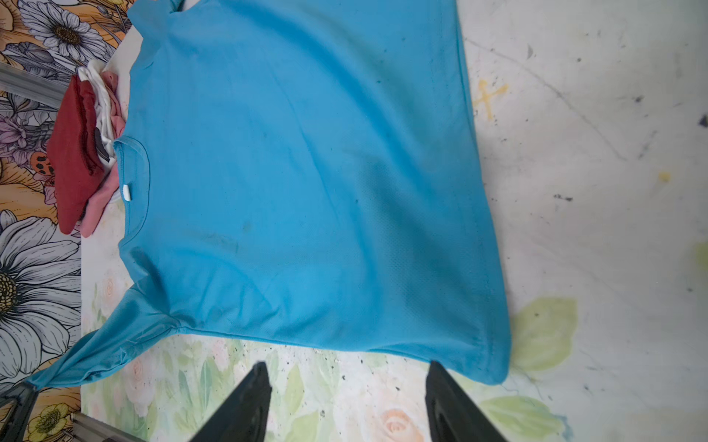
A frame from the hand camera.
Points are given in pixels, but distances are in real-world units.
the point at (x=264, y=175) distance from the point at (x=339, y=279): 13.6 centimetres
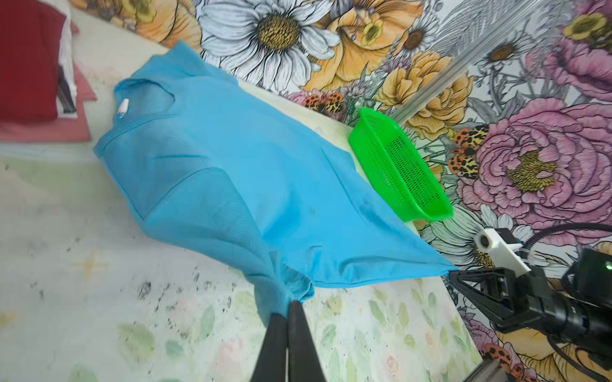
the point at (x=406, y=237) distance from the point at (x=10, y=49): 54.3 centimetres
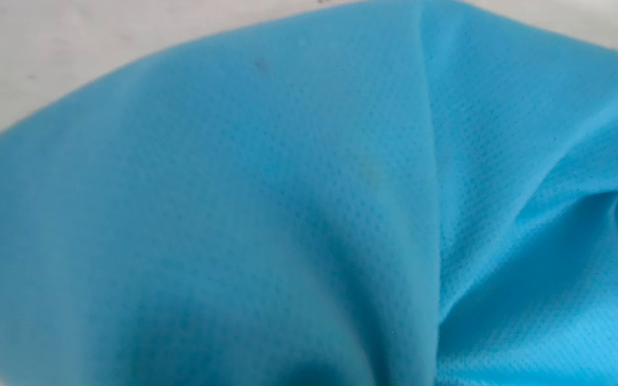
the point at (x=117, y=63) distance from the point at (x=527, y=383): 13.4 centimetres
